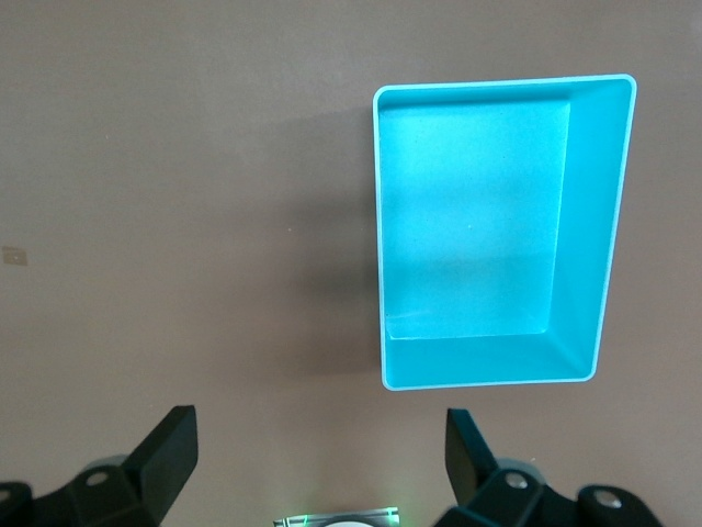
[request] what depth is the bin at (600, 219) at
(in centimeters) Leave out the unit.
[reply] 44.2
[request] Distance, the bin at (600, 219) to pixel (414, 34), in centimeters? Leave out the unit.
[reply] 28.1
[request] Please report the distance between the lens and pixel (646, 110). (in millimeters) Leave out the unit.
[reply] 486
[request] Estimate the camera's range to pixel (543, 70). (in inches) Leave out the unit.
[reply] 18.6
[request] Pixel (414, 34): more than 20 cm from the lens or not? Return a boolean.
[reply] True
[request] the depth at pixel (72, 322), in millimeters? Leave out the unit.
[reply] 561
